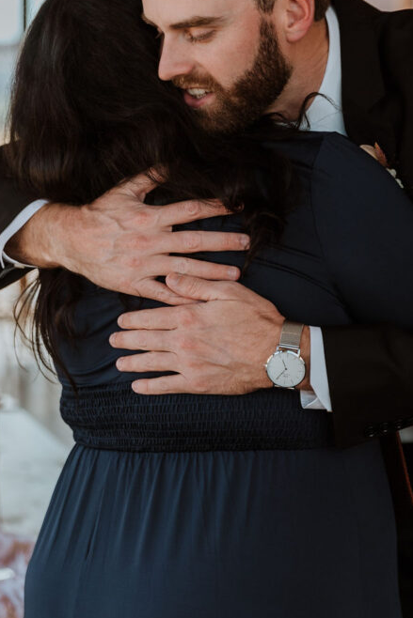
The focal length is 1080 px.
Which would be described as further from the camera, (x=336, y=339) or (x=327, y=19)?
(x=327, y=19)

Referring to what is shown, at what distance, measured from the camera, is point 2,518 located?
12.2 ft

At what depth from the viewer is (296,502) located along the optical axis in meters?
1.33

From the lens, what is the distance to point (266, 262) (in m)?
1.35

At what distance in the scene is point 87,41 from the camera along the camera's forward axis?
1413 millimetres

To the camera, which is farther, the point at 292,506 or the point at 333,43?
the point at 333,43

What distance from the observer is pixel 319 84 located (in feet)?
5.60

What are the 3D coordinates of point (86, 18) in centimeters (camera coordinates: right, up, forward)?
(-16, 39, 142)

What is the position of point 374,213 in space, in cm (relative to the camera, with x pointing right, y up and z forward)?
(21, 12, 131)

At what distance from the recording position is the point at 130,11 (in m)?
1.46

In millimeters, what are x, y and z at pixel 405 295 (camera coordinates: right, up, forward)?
(256, 17, 1382)

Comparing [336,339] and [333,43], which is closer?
[336,339]

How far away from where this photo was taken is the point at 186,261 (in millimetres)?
1363

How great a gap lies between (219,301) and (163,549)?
309 millimetres

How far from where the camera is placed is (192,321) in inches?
54.4

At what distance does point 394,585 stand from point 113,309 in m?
0.51

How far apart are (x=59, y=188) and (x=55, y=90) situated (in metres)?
0.15

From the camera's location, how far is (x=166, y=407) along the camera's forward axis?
1.35 m

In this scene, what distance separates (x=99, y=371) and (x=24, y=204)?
0.33m

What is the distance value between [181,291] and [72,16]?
1.30 ft

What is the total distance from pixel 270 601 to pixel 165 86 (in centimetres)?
67
